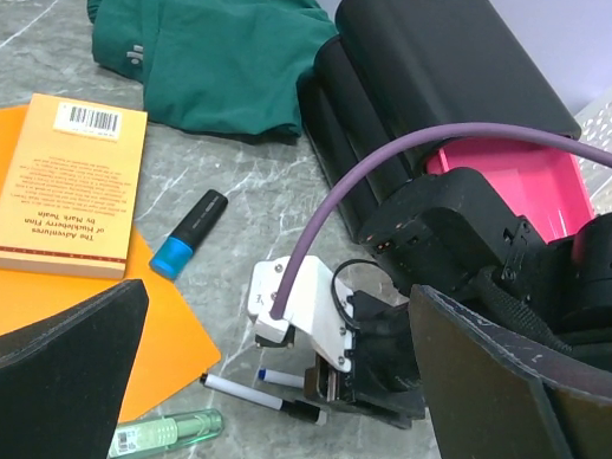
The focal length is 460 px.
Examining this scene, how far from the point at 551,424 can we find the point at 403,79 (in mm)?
372

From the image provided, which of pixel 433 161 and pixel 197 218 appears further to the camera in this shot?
pixel 197 218

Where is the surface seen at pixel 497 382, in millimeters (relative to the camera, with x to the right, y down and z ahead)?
(35, 28, 84)

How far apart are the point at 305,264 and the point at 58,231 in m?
0.22

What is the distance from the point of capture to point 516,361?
0.08 m

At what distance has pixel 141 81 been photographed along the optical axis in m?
0.51

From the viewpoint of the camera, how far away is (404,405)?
314mm

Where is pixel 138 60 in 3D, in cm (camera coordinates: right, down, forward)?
(-17.9, -18.0, 49.0)

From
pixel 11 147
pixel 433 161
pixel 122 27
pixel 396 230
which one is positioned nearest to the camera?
pixel 396 230

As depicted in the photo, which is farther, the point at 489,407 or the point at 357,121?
the point at 357,121

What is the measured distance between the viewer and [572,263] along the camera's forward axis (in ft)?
0.76

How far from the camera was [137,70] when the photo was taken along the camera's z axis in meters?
0.50

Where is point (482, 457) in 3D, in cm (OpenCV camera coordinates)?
(3.5, 4.5, 9.1)

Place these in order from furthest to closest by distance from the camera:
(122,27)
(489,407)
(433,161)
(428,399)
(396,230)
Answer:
(122,27) → (433,161) → (396,230) → (428,399) → (489,407)

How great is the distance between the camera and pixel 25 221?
0.37 m

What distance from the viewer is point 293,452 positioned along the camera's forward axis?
14.81 inches

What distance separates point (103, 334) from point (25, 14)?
21.42 inches

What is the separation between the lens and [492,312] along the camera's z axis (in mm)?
227

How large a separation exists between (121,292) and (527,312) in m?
0.18

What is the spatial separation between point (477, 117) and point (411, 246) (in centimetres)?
20.2

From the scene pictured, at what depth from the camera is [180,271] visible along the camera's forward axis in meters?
0.42

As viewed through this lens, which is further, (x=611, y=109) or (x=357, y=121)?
(x=611, y=109)
